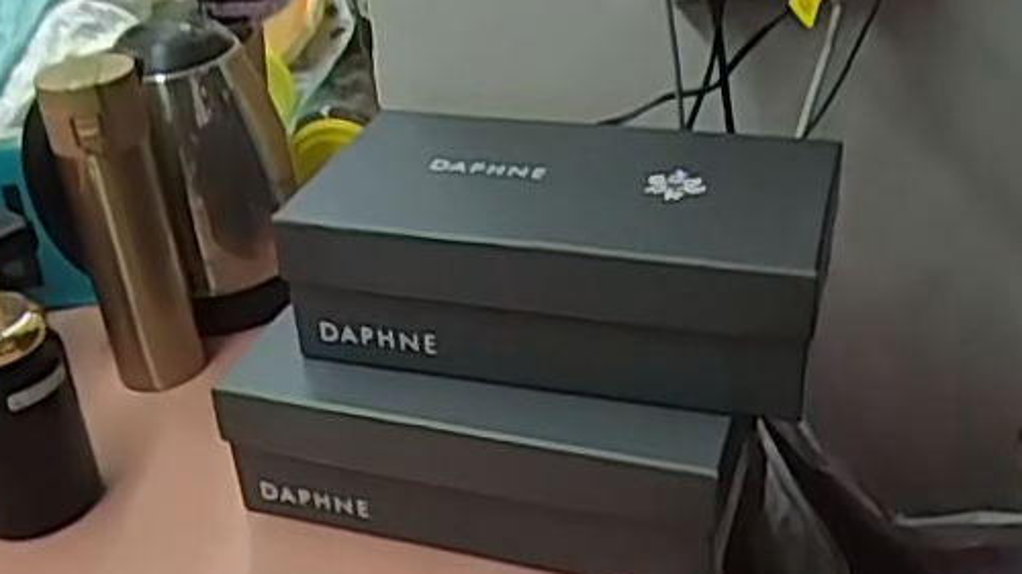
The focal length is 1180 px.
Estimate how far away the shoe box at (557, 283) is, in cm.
70.8
